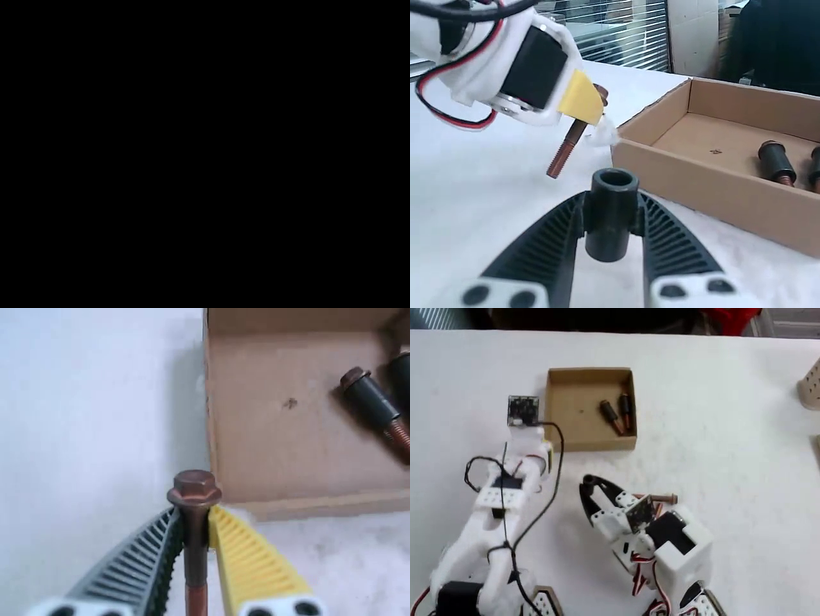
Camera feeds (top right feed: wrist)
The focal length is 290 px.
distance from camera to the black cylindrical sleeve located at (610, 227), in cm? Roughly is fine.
12 cm
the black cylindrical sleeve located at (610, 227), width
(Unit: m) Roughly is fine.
0.02 m
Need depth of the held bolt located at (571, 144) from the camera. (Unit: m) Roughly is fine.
0.19 m
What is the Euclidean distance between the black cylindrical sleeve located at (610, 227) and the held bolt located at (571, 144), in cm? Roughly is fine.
9 cm
